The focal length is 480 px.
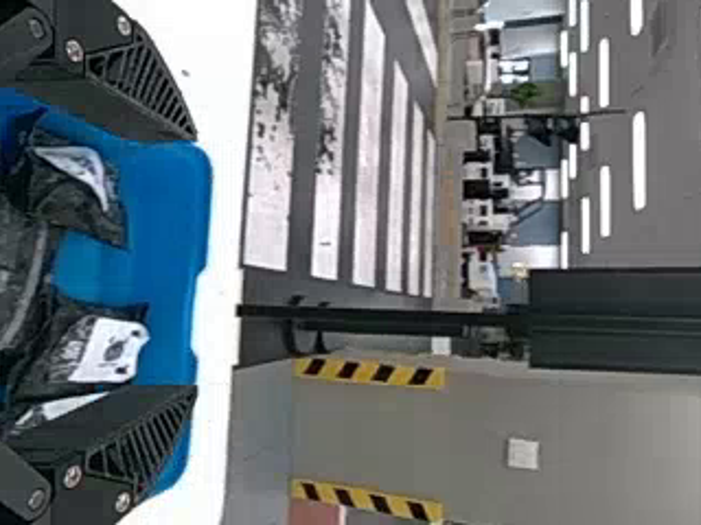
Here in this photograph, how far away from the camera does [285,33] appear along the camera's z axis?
2.430m

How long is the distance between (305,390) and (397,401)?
1.658 ft

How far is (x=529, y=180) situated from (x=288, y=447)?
6.762 metres

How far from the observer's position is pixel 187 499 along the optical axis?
22.25 inches

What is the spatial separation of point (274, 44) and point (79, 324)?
225.9 cm

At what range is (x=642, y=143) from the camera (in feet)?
16.218

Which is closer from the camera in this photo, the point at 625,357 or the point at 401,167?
the point at 625,357

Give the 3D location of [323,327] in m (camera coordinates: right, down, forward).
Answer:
(-0.155, 0.371, 2.744)

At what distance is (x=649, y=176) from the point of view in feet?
15.735

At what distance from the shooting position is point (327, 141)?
117.31 inches

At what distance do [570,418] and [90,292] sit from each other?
7.118ft

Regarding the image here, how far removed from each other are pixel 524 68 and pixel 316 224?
239.22 inches

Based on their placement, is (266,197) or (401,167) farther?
(401,167)

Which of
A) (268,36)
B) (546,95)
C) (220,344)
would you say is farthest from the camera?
(546,95)

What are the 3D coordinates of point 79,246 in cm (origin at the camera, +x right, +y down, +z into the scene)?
(-24.0, -1.5, 42.7)

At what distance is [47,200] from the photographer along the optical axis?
33.4 cm

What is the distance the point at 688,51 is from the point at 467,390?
3870 millimetres

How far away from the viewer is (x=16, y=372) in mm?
344

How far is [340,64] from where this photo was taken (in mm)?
3197

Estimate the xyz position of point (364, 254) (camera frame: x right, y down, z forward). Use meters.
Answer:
(0.114, -0.060, 3.724)

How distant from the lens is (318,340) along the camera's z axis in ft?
9.135

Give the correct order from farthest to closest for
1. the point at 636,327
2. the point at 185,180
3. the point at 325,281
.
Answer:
the point at 325,281, the point at 636,327, the point at 185,180

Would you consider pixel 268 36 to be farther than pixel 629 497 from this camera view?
Yes
